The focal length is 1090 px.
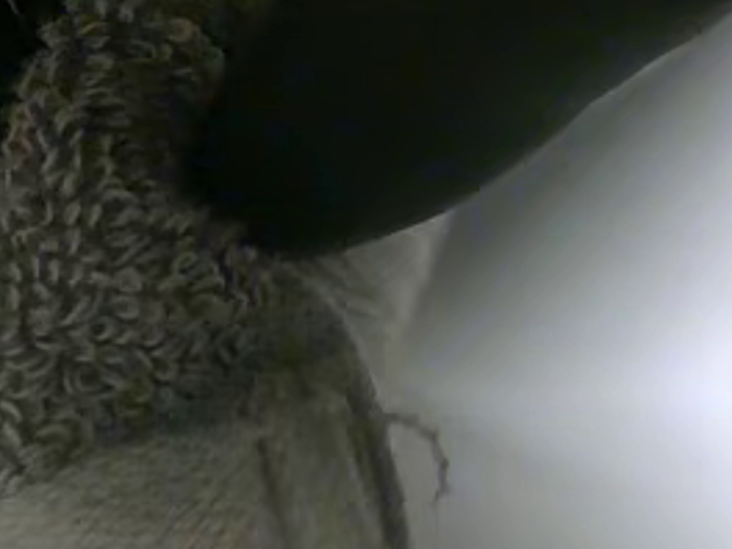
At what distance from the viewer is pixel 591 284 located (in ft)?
0.968

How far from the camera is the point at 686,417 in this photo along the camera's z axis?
27.5 cm

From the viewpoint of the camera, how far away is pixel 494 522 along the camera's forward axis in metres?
0.271

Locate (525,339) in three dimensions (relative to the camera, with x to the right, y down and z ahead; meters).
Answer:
(0.040, 0.017, 0.292)

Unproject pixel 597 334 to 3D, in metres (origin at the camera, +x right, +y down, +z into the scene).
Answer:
(0.057, 0.015, 0.288)

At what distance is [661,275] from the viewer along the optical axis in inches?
11.52

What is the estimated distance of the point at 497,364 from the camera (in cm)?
29.0

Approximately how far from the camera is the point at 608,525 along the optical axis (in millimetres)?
266

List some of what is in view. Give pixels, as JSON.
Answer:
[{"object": "towel", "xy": [145, 533]}]

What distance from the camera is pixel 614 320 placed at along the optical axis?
0.950 ft

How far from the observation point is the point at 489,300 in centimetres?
29.9
